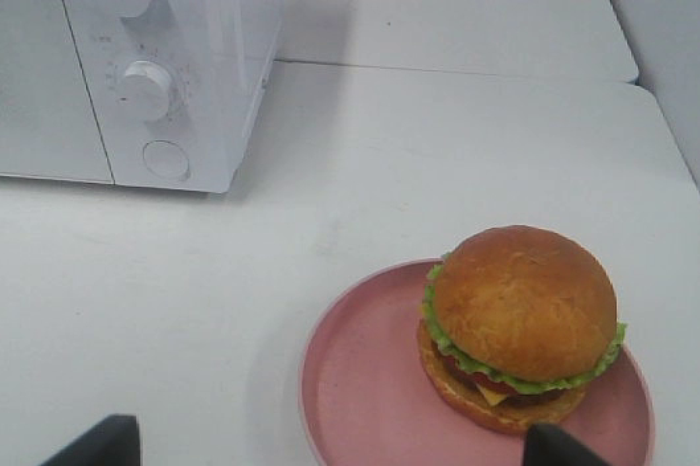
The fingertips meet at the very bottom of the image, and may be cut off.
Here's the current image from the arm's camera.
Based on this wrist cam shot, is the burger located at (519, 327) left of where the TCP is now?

Nope.

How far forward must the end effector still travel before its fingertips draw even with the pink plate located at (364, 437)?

22.9 cm forward.

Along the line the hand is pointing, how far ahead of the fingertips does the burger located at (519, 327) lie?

19.8 cm along the approach axis.

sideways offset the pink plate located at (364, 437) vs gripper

Close to 2.0 cm right.

